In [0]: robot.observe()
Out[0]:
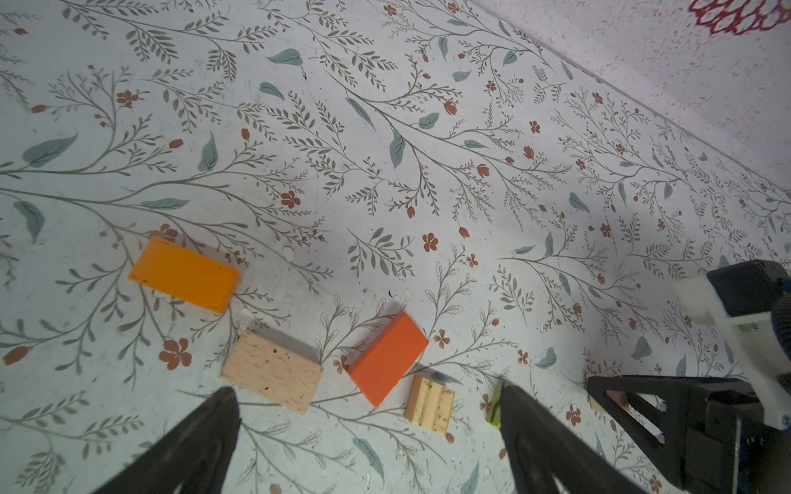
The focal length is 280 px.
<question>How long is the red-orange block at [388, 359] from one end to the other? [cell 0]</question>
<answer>That's around 60 millimeters.</answer>
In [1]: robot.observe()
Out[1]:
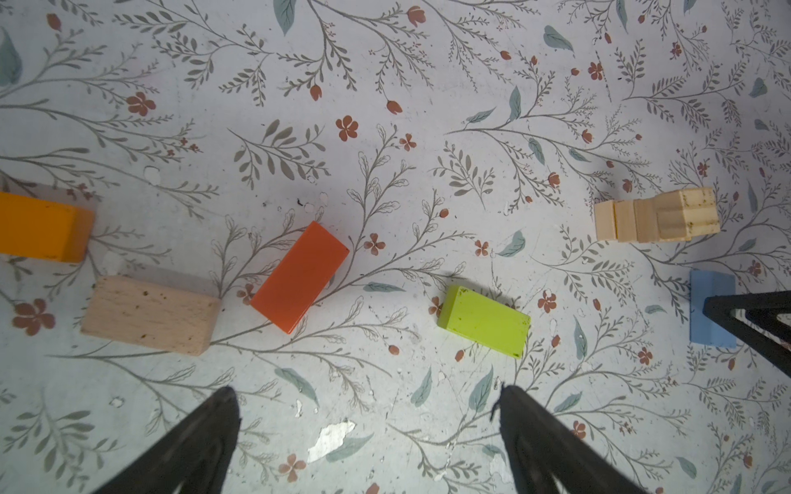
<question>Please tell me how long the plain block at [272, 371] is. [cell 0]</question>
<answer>58 millimeters end to end.</answer>
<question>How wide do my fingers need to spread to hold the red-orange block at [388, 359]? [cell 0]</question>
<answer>roughly 33 millimeters</answer>
